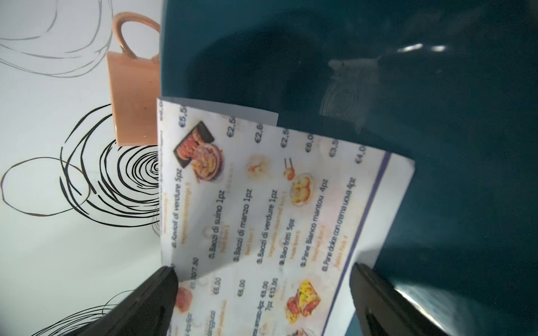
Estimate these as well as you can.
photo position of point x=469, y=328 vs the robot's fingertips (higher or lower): lower
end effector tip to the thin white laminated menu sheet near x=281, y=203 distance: 3.8 cm
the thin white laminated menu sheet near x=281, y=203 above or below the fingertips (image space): above
